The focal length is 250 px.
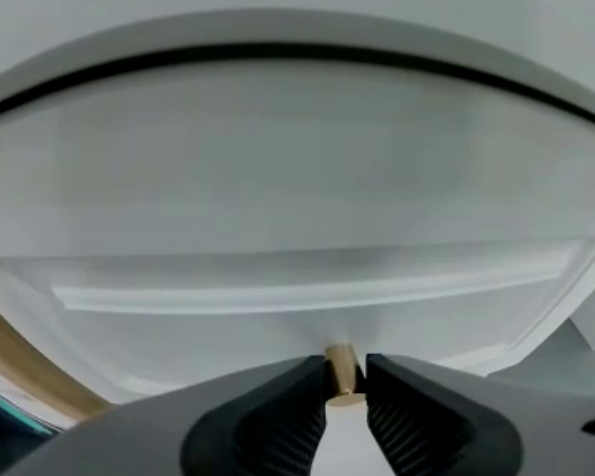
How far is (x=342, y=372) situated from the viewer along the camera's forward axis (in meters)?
0.100

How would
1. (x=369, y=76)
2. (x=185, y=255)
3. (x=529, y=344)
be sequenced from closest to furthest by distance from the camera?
1. (x=369, y=76)
2. (x=185, y=255)
3. (x=529, y=344)

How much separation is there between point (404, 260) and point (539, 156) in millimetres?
63

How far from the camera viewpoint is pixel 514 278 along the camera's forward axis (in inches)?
3.59

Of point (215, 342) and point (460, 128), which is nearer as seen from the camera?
point (460, 128)

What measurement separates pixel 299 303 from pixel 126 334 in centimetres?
9.3

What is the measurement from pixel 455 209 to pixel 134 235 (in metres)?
0.105

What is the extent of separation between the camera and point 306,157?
63 mm

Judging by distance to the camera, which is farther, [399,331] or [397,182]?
[399,331]

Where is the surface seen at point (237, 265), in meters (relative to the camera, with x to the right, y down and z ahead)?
(-0.021, 0.009, 0.085)

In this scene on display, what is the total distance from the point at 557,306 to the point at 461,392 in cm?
12.9

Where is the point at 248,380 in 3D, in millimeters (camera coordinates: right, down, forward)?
(-17, 46, 76)

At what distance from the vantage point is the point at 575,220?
7.3 centimetres

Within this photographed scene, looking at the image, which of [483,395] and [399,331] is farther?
[399,331]

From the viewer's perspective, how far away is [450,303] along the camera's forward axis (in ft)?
0.320

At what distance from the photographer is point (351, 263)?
0.087 meters

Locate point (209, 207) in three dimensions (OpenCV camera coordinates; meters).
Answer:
(-0.025, -0.009, 0.070)

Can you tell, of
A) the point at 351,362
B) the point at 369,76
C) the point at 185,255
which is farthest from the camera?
the point at 351,362

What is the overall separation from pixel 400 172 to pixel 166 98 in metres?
0.063

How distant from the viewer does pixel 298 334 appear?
10.7cm

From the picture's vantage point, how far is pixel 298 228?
7.6 cm

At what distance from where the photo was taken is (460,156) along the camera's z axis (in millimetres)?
62

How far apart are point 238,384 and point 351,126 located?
0.268 ft
